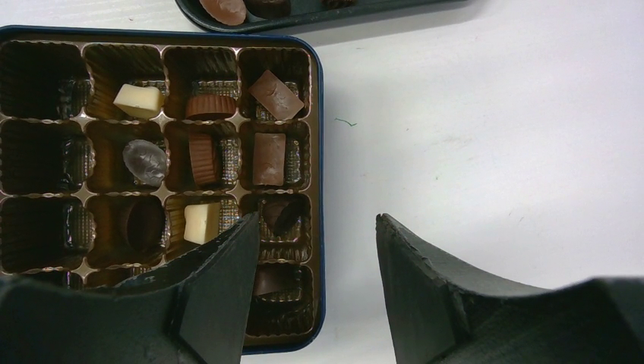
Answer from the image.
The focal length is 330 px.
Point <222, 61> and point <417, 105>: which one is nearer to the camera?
Point <222, 61>
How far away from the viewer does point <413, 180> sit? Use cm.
Roughly 25.5 cm
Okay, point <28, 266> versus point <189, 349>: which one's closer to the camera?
Point <189, 349>
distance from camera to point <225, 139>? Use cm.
Roughly 22.7 cm
